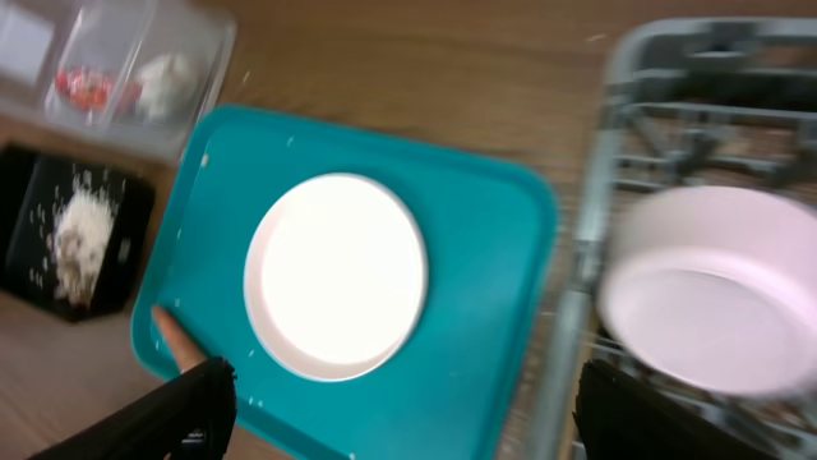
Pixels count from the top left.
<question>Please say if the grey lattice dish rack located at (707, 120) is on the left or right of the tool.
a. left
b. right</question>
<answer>b. right</answer>
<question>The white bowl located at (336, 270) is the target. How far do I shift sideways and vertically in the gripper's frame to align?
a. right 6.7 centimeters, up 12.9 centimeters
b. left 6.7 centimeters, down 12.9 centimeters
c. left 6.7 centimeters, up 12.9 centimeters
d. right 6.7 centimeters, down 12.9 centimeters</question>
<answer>b. left 6.7 centimeters, down 12.9 centimeters</answer>
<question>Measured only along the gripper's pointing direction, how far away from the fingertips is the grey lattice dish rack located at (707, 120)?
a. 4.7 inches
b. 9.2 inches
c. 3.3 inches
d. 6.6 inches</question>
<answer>b. 9.2 inches</answer>
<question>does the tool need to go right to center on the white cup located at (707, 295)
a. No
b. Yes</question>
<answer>b. Yes</answer>
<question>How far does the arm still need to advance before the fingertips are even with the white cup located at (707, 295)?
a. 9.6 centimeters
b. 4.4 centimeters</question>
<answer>a. 9.6 centimeters</answer>
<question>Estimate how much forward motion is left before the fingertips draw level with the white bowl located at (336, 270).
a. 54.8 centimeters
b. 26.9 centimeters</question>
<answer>b. 26.9 centimeters</answer>
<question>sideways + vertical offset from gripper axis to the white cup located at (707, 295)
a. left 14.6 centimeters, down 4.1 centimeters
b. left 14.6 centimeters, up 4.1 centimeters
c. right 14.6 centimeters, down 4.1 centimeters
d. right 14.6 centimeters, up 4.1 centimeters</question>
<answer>c. right 14.6 centimeters, down 4.1 centimeters</answer>
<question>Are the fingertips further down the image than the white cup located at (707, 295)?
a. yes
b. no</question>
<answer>a. yes</answer>
